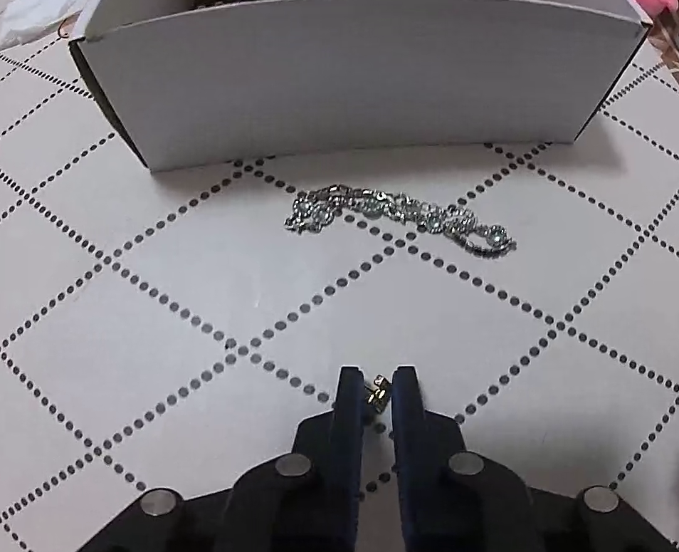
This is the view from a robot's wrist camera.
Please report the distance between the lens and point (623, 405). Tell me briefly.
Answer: 4.9 inches.
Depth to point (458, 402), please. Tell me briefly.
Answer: Looks like 5.0 inches.
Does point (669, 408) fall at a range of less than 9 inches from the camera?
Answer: Yes
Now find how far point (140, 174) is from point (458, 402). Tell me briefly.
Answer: 5.6 inches or so.
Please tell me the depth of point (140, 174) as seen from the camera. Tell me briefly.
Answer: The depth is 6.2 inches.
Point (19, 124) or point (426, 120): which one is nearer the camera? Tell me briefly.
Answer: Point (426, 120), by the look of it.
